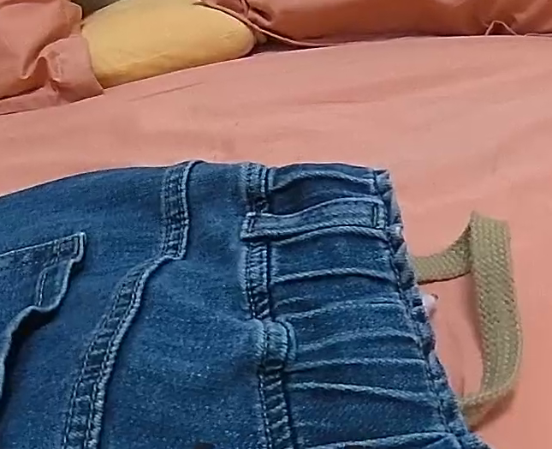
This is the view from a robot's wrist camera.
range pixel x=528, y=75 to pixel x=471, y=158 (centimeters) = 19.6
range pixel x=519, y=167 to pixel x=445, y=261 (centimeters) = 12.1
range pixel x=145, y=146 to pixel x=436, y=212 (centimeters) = 24.5
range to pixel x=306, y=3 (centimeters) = 71.3
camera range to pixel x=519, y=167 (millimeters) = 377
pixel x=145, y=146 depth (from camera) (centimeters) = 49.2
